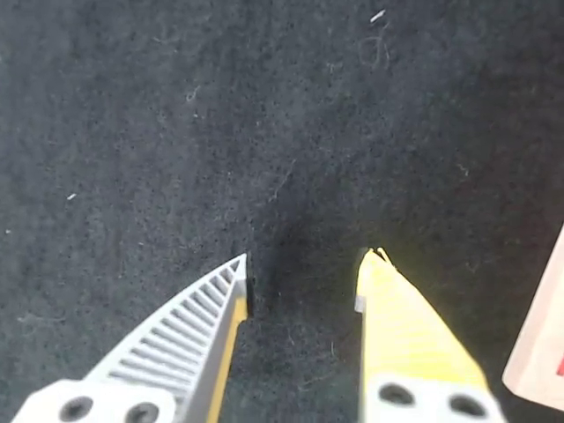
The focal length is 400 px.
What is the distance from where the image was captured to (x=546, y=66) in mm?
121

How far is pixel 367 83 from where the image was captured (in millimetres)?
127

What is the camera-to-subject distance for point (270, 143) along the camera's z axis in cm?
13.3

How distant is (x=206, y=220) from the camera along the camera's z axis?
138 mm

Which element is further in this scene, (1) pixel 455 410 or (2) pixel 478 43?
(2) pixel 478 43

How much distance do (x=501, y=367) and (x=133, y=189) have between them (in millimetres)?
138

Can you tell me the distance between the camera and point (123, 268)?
143mm

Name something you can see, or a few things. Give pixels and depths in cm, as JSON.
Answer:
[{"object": "square wooden tray", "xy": [537, 348], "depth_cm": 12.6}]

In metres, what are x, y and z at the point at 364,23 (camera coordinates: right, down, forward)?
(0.029, -0.057, 0.125)

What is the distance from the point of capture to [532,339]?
0.127 metres

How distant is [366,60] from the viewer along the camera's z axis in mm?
126

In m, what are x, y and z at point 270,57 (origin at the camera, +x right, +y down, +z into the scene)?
(-0.001, -0.048, 0.130)

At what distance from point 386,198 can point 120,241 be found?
0.093 metres

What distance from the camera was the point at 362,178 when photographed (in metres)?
0.131

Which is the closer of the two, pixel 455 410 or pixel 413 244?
pixel 455 410

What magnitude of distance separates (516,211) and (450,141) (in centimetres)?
3.1

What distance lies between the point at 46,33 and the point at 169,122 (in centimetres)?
5.2

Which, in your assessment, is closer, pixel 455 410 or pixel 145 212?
pixel 455 410
